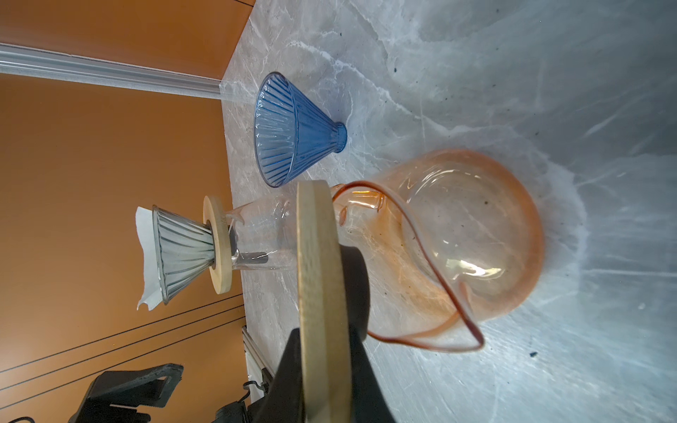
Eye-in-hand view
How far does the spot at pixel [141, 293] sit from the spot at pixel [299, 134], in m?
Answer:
0.721
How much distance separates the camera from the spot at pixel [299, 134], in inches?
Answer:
7.5
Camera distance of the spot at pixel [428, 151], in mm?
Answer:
179
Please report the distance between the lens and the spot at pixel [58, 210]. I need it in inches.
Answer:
22.0
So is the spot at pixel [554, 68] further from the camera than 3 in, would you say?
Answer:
yes
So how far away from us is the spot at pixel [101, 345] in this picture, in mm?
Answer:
599
